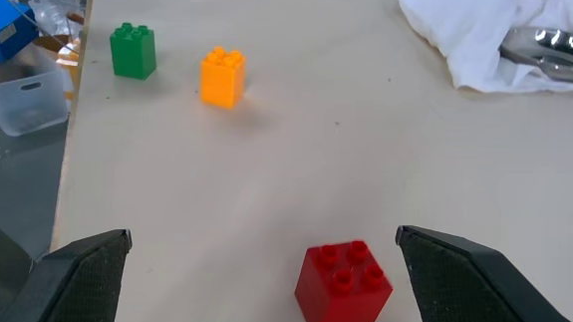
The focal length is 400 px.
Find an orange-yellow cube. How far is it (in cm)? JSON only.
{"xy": [221, 67], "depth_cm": 32.0}
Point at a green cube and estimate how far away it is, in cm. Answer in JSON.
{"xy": [131, 42], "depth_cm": 34.8}
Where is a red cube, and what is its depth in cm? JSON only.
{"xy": [344, 289], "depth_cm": 16.6}
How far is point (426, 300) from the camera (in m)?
0.09
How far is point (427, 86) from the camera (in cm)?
41.9
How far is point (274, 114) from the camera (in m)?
0.34
